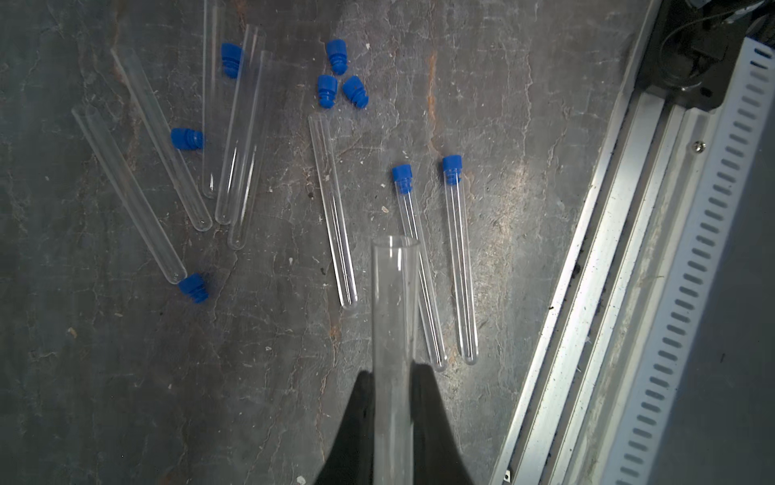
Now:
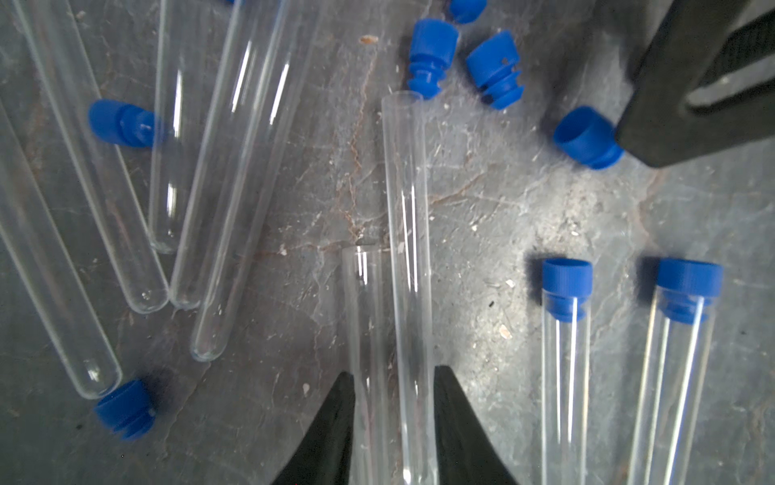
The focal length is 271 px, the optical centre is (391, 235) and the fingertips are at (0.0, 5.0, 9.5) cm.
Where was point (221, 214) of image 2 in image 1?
[237, 176]
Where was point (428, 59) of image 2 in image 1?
[326, 90]
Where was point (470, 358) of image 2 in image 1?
[370, 226]
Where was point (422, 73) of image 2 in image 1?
[324, 96]
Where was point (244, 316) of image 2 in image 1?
[253, 227]
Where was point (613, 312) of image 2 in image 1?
[431, 190]
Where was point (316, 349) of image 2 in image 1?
[293, 237]
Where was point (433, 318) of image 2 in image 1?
[349, 209]
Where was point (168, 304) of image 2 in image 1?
[213, 225]
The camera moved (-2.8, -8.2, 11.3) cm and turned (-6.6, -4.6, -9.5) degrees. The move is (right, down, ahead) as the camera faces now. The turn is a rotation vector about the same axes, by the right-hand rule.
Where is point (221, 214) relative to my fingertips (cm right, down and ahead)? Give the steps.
Same point in image 1: (237, 176)
Lens distortion: small, but non-square pixels can throw off triangulation
Depth by eye ~ 11.2 cm
Right of the camera = (x - centre x) * depth / focal length = (221 - 391) * 11.2 / 271 = -7.0 cm
Down from the camera = (y - centre y) * depth / focal length = (214 - 235) * 11.2 / 271 = -0.9 cm
Offset = (right, down, depth) - fingertips = (-7.0, -0.9, 11.2) - (0.0, 5.0, 9.5) = (-7.0, -5.9, 1.7) cm
Would closing now pinch that exact spot? no
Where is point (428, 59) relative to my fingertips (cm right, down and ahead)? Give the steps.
Same point in image 1: (326, 90)
Lens distortion: small
Corrected for the turn = (326, 90) rotated by (6.6, 4.6, 9.5) degrees = (373, 42)
Disparity in x = 373 - 428 = -55 px
Pixels from centre = 373 - 391 = -18 px
Depth = (focal length * move right - pixels from centre * move ahead) / disparity = (271 * (-2.8) - (-18) * 11.3) / (-55) = (-758.8 - (-203.4)) / (-55) = -555.4 / (-55) = 10.1 cm
Right of the camera ~ 1.4 cm
Down from the camera ~ -6.1 cm
Offset = (right, down, depth) - fingertips = (1.4, -6.1, 10.1) - (0.0, 5.0, 9.5) = (1.4, -11.1, 0.6) cm
Would closing now pinch that exact spot? no
